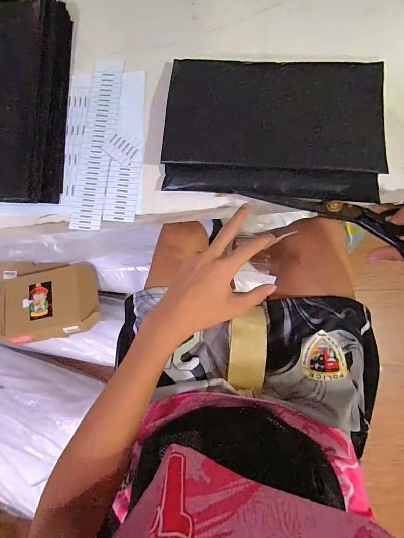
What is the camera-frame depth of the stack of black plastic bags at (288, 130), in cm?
39.3
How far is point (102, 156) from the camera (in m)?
0.422
